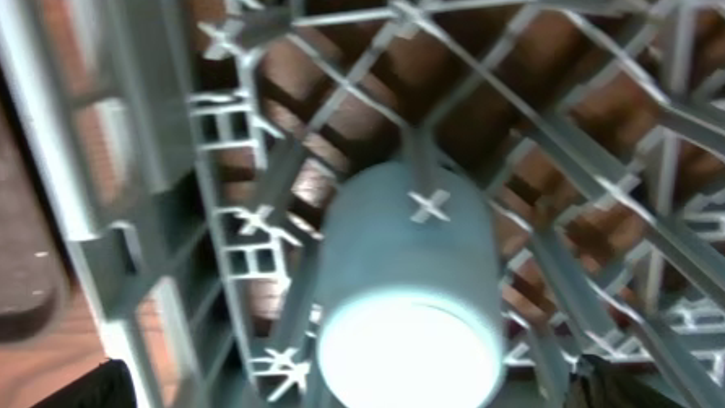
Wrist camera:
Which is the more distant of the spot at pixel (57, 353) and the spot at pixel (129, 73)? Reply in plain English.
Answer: The spot at pixel (57, 353) is deeper.
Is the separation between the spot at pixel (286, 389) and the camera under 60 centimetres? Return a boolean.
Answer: True
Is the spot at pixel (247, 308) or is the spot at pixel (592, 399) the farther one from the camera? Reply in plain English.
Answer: The spot at pixel (247, 308) sits farther back.
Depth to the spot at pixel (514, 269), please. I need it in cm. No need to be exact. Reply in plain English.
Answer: Depth: 26 centimetres.
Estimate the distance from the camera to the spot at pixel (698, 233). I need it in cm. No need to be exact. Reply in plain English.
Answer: Estimated at 24 centimetres.
